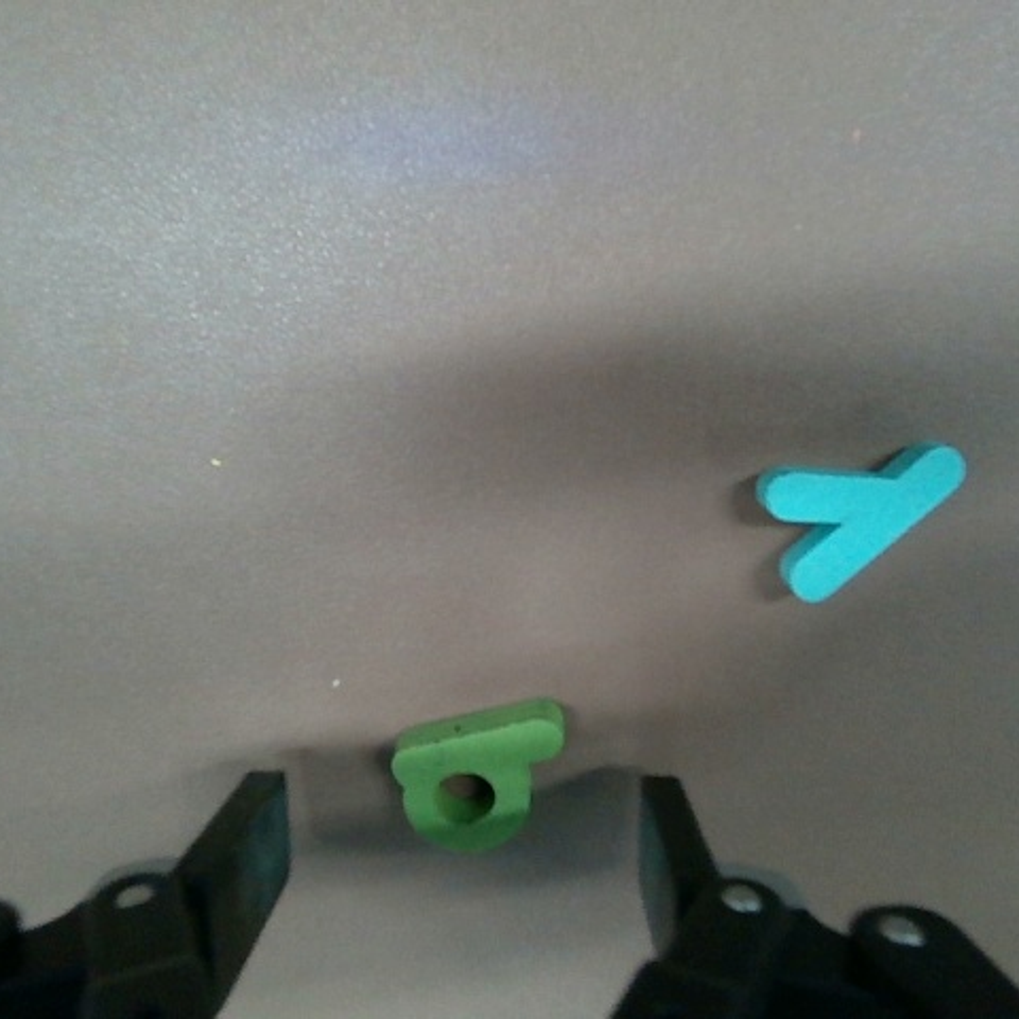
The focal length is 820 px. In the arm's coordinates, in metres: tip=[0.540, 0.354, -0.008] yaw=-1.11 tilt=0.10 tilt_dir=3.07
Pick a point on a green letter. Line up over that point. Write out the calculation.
Green letter: pixel (474, 773)
Where the gripper would land: (469, 811)
Gap right in the image ≈ 0.002 m
Gap up in the image ≈ 0.013 m
Image right, in the arm's axes = (cos(yaw), sin(yaw)) = (cos(-1.11), sin(-1.11)) = (0.445, -0.896)
Image up, in the arm's axes = (-sin(yaw), cos(yaw)) = (0.896, 0.445)
Move = gap right × image right + gap up × image up = 0.002 × (0.445, -0.896) + 0.013 × (0.896, 0.445) = (0.013, 0.004) m
New position = tip + move = (0.540, 0.354) + (0.013, 0.004) = (0.553, 0.358) m
Length of the move = √(0.013² + 0.004²) = 0.014 m
Already lined up (within 0.02 m)? 0.014 < 0.02, so yes
